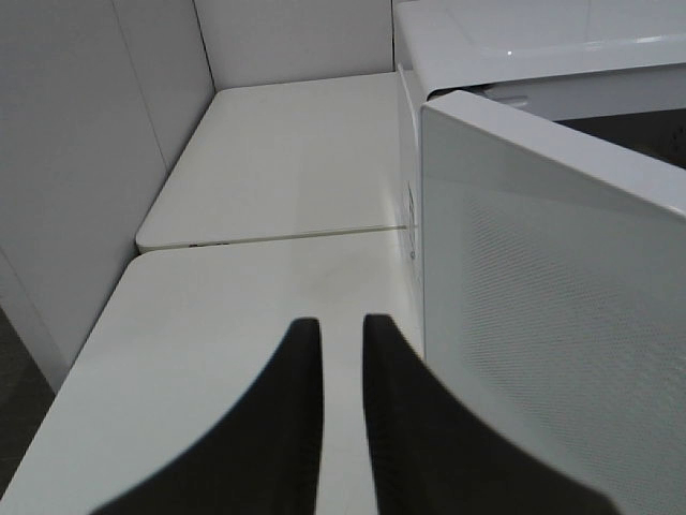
- Does the open door near 557,302 appear closer to the camera than point 665,252 in this picture?
= No.
- What distance separates the wall panel near 75,161 from the camera in cm?
= 57.6
- The open door near 557,302 to the wall panel near 75,161, how far in cm?
= 51.1
- Checking: how far is point 299,62 from my camera right now in cm?
= 117.2
- Say the depth of point 248,405. (in cm)
= 8.4
- Could you work out the distance between point 665,252 and point 122,466 in cm?
= 42.3
- Does point 452,465 sit beyond the 10 cm mark from the camera?
= No.
